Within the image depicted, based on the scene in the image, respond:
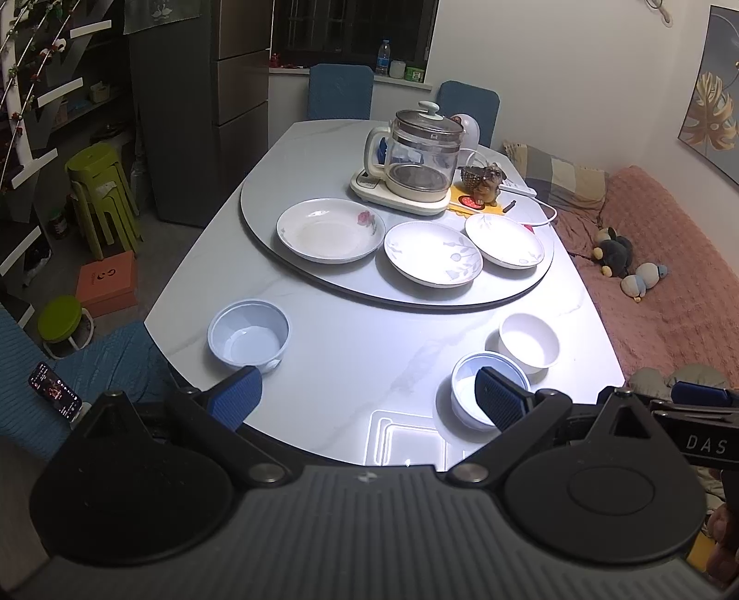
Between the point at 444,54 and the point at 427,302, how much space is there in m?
1.707

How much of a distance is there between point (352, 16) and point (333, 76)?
427 millimetres

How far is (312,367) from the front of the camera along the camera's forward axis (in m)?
0.481

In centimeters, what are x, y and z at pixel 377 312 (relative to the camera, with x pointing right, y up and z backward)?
(1.5, -3.5, -57.0)

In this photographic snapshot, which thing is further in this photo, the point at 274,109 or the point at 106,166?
the point at 274,109

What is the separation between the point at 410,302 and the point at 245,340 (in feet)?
0.880

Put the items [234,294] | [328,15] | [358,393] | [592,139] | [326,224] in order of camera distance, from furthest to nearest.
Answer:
[592,139] > [328,15] > [326,224] > [234,294] > [358,393]

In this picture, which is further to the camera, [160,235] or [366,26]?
[160,235]

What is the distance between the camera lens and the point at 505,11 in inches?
52.08

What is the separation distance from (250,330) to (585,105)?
7.171 feet

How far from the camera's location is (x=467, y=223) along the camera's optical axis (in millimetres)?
702

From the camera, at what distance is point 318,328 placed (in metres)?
0.532

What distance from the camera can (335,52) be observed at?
1.684 meters

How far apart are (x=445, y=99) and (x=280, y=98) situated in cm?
96.9

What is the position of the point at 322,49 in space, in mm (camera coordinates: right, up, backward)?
(-269, 1419, -1675)

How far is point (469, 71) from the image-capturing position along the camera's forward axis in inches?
63.90

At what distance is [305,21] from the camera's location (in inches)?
61.27

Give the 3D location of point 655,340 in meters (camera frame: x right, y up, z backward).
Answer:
(1.238, -0.216, -1.108)

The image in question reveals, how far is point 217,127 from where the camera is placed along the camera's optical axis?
4.685ft

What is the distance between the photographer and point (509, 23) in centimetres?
136.7

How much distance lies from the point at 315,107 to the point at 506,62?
1120 mm

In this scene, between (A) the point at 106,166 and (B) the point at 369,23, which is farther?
(B) the point at 369,23

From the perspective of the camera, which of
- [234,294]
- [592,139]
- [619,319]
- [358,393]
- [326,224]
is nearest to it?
[358,393]
